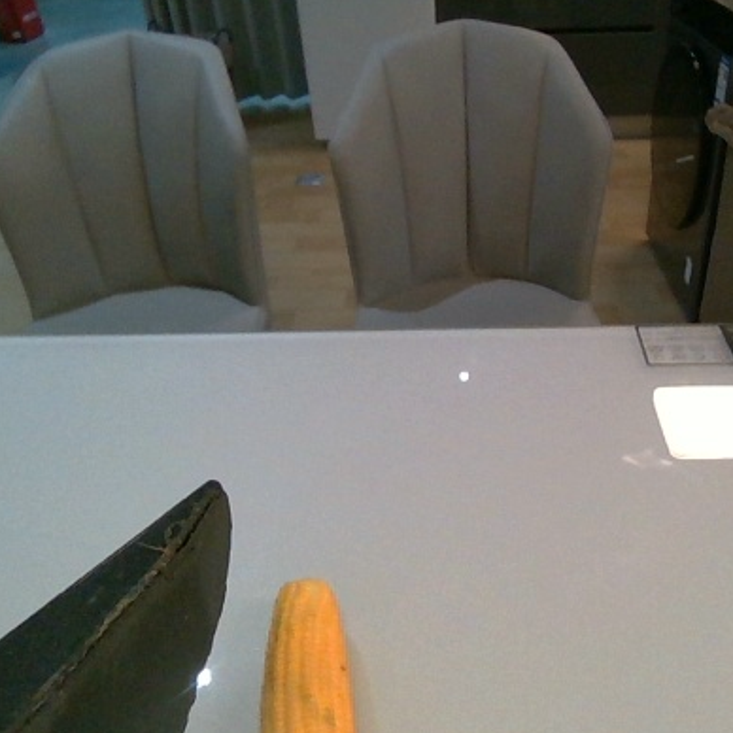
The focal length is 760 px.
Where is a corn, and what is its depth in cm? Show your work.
Pixel: (308, 698)
Edge pixels: (263, 683), (352, 683)
Apparent span = 352 - 263 = 89 px
True span ≈ 4.7 cm
Depth = focal length · true span / apparent span = 760 · 4.7 / 89 = 40.1 cm
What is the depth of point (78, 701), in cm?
6.8
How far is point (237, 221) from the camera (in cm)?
125.9
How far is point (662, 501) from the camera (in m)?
0.606
